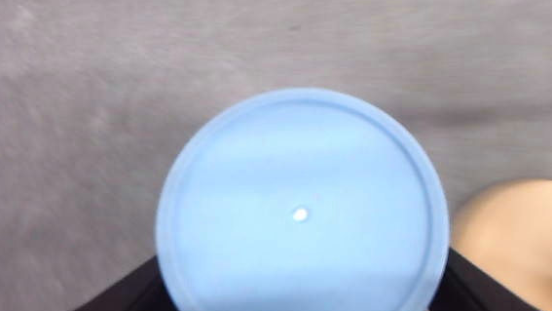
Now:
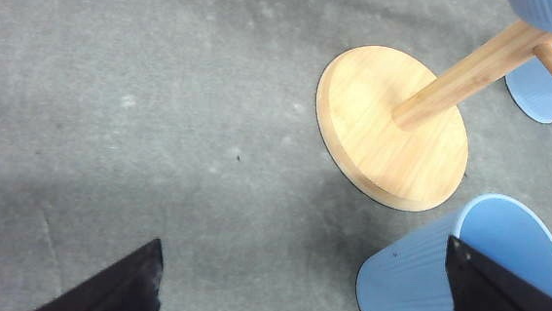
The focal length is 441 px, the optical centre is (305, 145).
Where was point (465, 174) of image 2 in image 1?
out of view
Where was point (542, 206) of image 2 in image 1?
out of view
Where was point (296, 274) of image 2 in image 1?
out of view
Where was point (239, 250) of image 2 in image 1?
out of view
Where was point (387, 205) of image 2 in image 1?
out of view
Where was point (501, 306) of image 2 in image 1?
on the gripper
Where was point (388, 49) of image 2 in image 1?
[542, 186]
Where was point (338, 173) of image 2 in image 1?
out of view
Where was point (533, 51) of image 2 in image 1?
out of view
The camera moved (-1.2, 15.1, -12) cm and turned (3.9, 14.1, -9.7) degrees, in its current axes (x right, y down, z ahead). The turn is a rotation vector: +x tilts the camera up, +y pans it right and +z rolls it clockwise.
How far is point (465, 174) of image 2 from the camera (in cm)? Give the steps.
Match in image 1: out of view, so can't triangulate
Estimated depth ≈ 40.8 cm
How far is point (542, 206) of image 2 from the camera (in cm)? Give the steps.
Match in image 1: out of view, so can't triangulate
Estimated depth ≈ 44.1 cm
